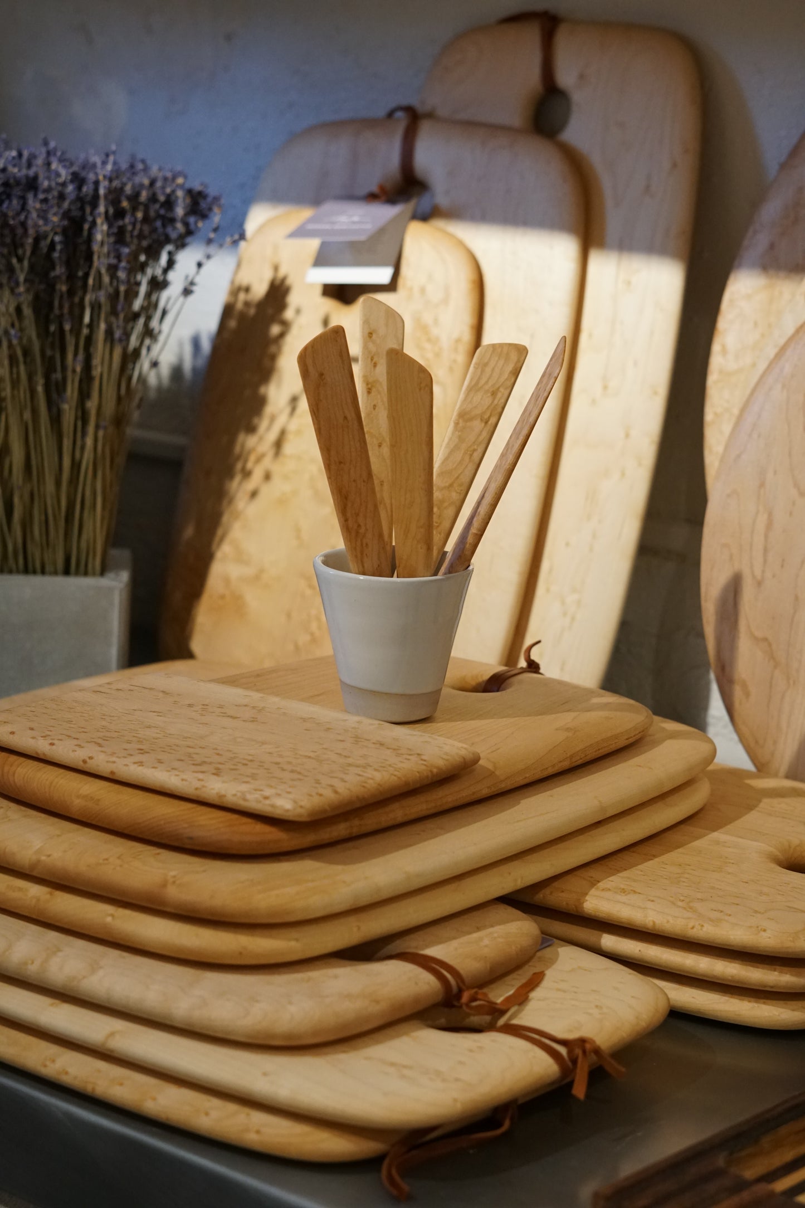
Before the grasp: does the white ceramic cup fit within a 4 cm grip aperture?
no
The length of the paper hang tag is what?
10.1 cm
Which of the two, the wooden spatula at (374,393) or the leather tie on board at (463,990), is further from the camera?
the wooden spatula
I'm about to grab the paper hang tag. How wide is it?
6.4 cm
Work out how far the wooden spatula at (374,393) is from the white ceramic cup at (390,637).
12.5 cm
